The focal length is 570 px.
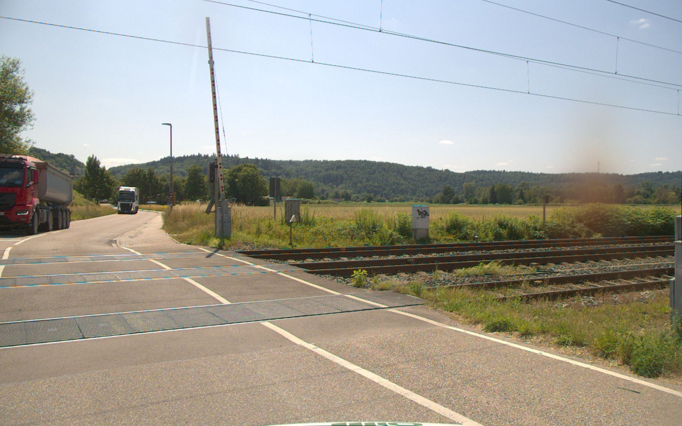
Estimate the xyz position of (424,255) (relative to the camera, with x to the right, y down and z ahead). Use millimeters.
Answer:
(2490, 1409, 18341)

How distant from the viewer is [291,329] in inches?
294

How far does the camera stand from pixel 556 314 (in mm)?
8349

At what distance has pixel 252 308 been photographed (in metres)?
8.84

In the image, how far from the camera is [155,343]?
674cm

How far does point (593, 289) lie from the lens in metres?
11.4

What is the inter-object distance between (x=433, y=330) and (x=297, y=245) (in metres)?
14.3

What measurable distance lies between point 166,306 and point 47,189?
2457cm

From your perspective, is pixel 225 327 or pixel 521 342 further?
pixel 225 327

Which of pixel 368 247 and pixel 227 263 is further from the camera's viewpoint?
pixel 368 247

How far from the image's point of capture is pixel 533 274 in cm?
1423

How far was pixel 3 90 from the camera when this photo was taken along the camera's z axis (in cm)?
4005

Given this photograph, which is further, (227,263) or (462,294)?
(227,263)

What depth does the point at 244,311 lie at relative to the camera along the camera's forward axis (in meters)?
8.59

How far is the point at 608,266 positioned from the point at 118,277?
489 inches

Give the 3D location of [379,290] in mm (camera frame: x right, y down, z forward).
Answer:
(633, 1457, 10886)

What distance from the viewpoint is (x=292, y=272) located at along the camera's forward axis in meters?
12.8

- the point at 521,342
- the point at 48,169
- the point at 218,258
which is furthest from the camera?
the point at 48,169

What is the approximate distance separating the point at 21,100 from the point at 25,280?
3251 centimetres

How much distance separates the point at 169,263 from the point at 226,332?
7820mm

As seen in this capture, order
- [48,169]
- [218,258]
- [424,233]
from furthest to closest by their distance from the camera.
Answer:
[48,169]
[424,233]
[218,258]

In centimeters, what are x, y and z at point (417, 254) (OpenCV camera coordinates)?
(242, 144, 1955)

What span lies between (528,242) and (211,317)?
745 inches
